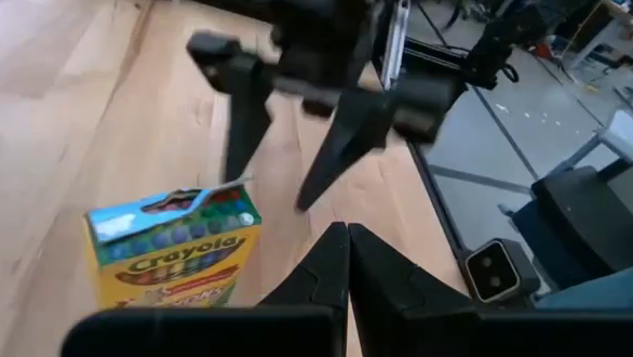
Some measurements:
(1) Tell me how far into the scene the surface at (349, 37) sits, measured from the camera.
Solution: 0.218 m from the camera.
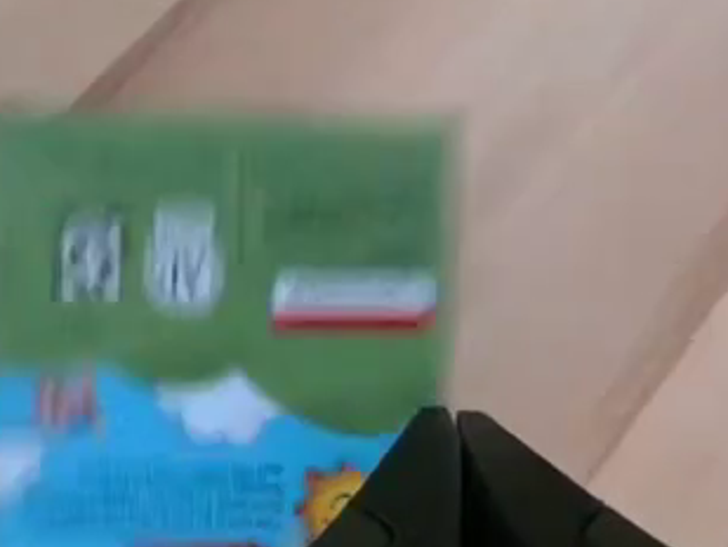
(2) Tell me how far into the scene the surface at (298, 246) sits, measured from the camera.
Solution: 0.118 m from the camera.
